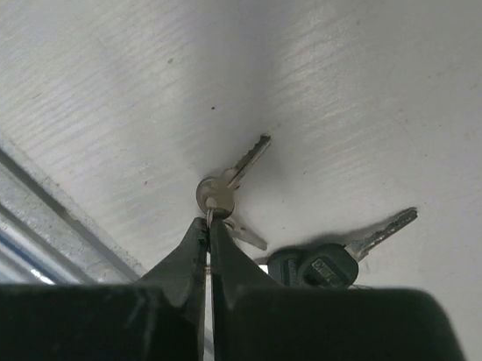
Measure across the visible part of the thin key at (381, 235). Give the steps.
Real span ≈ 3.5 cm
Opposite edges: (350, 254), (417, 214)
Span in the image = √((417 - 350)² + (254 - 214)²) = 78 px
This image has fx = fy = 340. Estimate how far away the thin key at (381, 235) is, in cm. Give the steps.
Distance = focal length · real span / span in the image = 340 · 3.5 / 78 = 15.3 cm
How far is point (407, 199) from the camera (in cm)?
15.3
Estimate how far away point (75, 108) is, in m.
0.136
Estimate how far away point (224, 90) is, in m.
0.127
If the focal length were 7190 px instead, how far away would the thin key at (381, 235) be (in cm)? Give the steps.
Distance = focal length · real span / span in the image = 7190 · 3.5 / 78 = 322.6 cm
